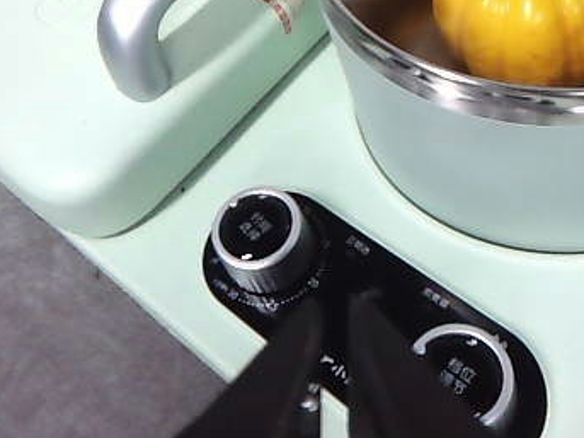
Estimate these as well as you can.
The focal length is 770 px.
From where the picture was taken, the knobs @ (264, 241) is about 267 mm away.
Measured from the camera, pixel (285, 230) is 267 mm away.
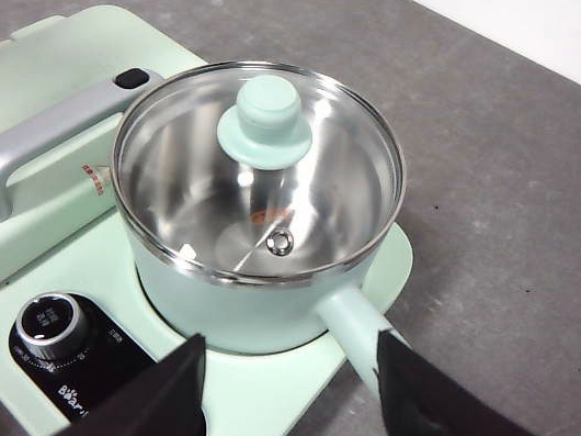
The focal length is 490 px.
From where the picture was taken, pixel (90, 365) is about 278 mm away.
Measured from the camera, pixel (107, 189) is 330 mm away.
